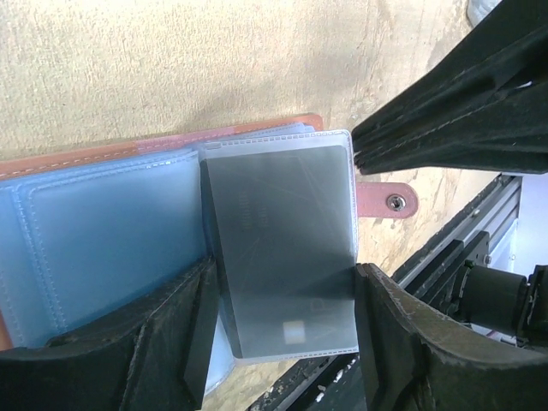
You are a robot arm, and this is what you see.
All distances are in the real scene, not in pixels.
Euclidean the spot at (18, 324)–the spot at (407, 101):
13.9 centimetres
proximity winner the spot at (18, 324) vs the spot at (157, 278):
The spot at (18, 324)
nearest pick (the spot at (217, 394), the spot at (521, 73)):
The spot at (521, 73)
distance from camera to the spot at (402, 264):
30.3 centimetres
